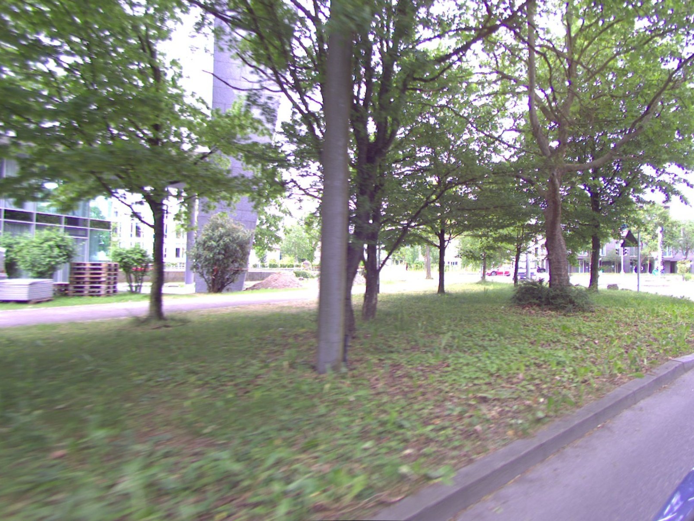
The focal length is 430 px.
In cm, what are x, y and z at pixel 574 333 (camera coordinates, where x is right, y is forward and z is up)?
(413, 770, -127)

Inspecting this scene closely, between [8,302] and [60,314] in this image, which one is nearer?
[60,314]

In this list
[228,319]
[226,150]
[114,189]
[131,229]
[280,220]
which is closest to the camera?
[226,150]

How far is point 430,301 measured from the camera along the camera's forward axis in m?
14.1

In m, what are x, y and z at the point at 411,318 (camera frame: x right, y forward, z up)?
(1.47, 9.65, -1.24)

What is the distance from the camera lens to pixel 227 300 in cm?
1467

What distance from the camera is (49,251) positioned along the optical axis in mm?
13665

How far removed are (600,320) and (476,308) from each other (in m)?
3.14

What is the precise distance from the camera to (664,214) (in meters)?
69.0

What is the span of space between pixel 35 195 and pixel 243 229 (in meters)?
15.5

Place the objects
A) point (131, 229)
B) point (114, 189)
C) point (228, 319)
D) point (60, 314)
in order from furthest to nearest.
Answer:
point (131, 229), point (60, 314), point (228, 319), point (114, 189)

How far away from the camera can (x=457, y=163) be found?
387 inches

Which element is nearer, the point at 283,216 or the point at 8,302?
the point at 8,302

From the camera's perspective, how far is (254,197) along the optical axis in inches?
401

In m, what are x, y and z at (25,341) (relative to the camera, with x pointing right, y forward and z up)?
(-5.18, 7.14, -1.25)

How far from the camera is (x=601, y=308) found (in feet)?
35.6

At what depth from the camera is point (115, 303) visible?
1363cm

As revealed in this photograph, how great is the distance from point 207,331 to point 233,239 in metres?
11.2

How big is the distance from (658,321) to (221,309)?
10.9 metres

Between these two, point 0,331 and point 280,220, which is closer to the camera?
point 0,331

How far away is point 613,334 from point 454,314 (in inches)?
136

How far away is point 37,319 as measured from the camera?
405 inches

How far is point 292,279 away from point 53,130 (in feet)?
53.3
